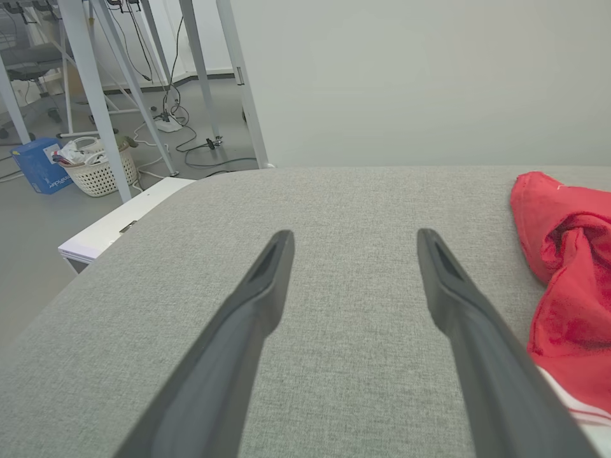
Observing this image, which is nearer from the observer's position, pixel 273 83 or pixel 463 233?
pixel 463 233

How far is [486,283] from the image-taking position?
0.22 meters

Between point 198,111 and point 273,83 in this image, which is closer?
point 273,83

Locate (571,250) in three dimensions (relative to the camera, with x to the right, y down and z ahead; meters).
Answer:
(0.176, 0.015, 0.183)

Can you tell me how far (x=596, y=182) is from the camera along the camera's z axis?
0.30 m

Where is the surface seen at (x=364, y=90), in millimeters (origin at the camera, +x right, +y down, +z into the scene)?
(113, -265, 575)

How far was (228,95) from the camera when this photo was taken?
2421 mm

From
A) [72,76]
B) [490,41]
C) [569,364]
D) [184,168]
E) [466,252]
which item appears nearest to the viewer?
[569,364]

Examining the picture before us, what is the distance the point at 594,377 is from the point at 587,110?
0.54m

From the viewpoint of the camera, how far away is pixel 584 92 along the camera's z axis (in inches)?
17.89

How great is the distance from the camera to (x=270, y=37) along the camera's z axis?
56.9cm

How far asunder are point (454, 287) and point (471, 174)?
339 millimetres

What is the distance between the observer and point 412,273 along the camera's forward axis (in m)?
0.24

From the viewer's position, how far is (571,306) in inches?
6.41

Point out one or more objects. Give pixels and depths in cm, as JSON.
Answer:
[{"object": "blue box", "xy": [41, 166], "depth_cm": 134.5}, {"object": "white basket", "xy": [95, 172], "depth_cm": 125.6}]

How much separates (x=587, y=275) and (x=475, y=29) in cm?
46.4

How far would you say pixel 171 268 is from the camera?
30.5 centimetres

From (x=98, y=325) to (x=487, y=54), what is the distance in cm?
63.2
